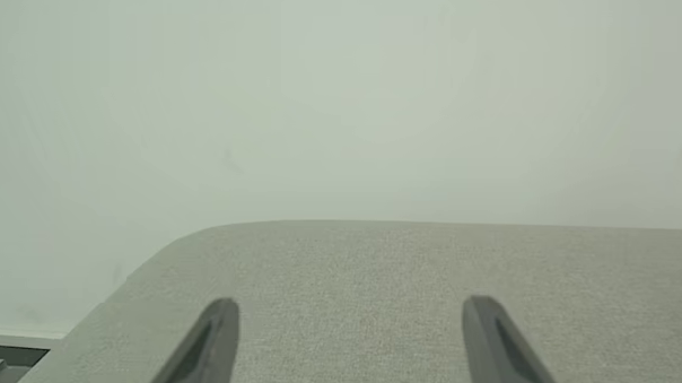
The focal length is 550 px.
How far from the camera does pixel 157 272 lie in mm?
489

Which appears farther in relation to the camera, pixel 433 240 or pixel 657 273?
pixel 433 240

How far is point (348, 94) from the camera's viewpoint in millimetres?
717

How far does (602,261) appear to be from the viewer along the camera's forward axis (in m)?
0.433

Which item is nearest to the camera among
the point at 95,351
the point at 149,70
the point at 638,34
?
the point at 95,351

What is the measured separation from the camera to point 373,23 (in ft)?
2.267

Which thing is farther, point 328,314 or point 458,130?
point 458,130

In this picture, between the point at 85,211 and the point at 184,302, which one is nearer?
the point at 184,302

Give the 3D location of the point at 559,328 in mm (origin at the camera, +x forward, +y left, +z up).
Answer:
(342, -141, -87)

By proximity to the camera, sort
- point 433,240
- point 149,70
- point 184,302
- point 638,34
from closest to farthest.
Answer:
point 184,302 < point 433,240 < point 638,34 < point 149,70

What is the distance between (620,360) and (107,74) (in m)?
0.695

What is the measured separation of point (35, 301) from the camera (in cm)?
87.9

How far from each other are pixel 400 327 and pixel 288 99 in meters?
0.438

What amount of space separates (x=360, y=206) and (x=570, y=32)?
0.320 meters

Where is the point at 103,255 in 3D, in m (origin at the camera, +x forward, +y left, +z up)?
(0.836, 0.364, -0.097)

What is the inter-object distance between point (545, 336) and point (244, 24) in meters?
0.537

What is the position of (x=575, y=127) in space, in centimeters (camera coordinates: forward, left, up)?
(68.5, -28.4, 7.7)

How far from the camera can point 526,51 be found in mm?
673

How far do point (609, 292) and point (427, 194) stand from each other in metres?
0.364

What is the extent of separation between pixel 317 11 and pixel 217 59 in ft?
0.457

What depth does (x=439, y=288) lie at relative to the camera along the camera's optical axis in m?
0.401

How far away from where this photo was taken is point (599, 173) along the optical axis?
2.277ft

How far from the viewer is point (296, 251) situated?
49.4 centimetres
